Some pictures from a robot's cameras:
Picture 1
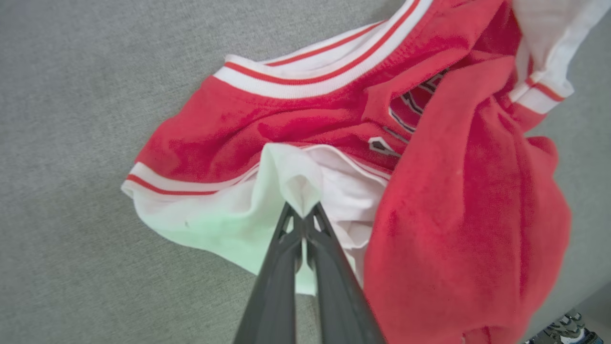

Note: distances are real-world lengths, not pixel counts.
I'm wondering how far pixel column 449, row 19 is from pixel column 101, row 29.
23.6 cm

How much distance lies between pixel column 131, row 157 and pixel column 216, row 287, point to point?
10.7 cm

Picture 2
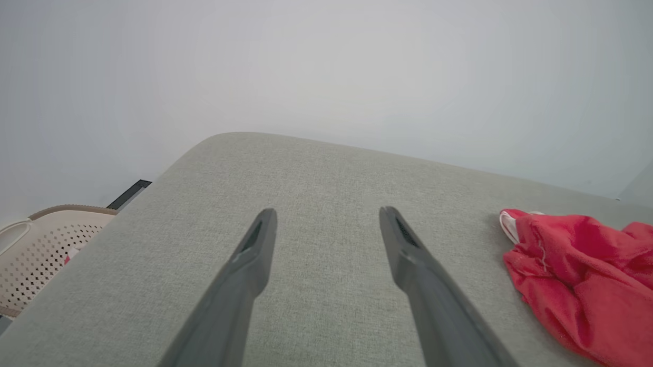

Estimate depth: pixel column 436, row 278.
6.8 cm

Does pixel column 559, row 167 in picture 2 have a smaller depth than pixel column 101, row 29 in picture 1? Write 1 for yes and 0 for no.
0

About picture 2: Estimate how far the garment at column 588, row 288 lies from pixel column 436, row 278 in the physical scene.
24.4 cm

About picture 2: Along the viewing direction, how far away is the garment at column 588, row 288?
20.6 cm

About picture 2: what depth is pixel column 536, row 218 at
25.6 cm

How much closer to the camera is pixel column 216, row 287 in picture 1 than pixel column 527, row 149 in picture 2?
44.2 cm

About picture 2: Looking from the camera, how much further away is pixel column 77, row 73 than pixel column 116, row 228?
29.2 cm

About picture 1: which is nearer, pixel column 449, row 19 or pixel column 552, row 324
Pixel column 449, row 19

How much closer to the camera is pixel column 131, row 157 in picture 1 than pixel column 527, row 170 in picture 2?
47.7 cm

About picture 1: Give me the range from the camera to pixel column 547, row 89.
13.3 cm

